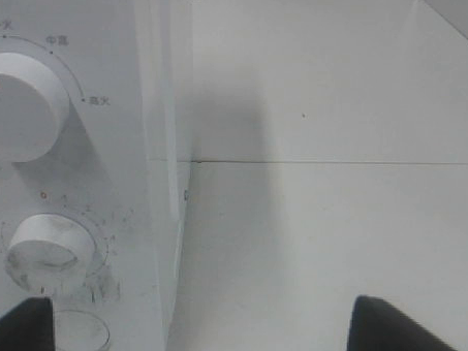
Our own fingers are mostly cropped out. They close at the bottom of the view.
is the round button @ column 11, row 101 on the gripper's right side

no

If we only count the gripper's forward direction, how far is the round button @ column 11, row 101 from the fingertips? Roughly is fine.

Close to 3in.

